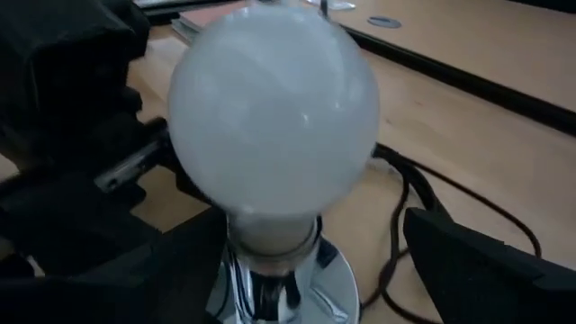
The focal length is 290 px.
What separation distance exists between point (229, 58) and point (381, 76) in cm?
39.0

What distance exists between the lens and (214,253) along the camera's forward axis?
0.089 metres

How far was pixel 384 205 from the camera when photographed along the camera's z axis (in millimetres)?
235

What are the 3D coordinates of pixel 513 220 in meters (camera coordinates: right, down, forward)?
(0.174, 0.044, 0.227)

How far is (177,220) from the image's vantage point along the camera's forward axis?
0.214 meters

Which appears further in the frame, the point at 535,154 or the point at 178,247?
the point at 535,154

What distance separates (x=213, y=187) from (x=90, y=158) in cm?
10.2

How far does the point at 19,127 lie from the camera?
0.131m

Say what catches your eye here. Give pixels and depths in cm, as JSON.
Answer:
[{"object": "white lightbulb", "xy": [274, 117], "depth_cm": 7.0}]

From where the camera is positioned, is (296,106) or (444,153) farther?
(444,153)

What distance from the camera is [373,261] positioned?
0.197 metres

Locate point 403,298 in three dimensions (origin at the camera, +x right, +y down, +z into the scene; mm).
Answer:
(69, 82, 178)

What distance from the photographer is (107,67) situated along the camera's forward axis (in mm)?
134

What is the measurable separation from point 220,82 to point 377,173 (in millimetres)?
217

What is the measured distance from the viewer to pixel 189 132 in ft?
0.248

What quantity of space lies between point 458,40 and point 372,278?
0.514m

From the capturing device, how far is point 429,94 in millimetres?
385

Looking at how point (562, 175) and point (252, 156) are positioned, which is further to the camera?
point (562, 175)
